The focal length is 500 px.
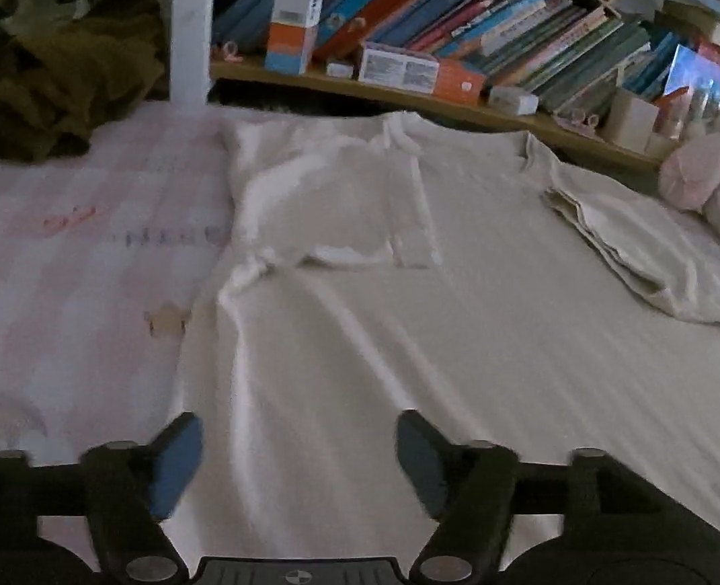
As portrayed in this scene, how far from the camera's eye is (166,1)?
1.441ft

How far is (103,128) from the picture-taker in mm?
421

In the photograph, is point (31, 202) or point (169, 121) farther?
point (169, 121)

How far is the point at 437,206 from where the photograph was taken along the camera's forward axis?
408 mm

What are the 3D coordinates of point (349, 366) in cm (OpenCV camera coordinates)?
(-0.5, 3.7, 25.2)

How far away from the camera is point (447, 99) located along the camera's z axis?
1.791 feet

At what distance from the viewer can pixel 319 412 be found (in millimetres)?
225

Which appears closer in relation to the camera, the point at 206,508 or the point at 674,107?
the point at 206,508

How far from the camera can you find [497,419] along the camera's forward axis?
244 millimetres

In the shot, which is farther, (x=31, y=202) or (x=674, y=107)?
(x=674, y=107)

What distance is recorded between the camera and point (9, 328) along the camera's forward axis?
0.219 metres

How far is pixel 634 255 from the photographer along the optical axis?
41.6 centimetres

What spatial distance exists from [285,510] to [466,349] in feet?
0.465

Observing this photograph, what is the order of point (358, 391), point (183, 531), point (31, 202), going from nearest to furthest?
1. point (183, 531)
2. point (358, 391)
3. point (31, 202)

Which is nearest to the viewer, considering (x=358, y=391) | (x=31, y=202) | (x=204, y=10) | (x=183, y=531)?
(x=183, y=531)

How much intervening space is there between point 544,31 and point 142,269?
0.559 m

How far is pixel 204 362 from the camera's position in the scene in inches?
9.24

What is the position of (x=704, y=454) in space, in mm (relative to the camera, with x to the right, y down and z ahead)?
(217, 97, 248)

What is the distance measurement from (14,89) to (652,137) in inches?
28.84

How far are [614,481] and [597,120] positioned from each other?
0.651m

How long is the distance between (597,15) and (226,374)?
2.066 feet

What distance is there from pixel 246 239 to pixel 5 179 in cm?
21.9

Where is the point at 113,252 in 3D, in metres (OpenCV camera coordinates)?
(-0.151, -0.025, 0.284)
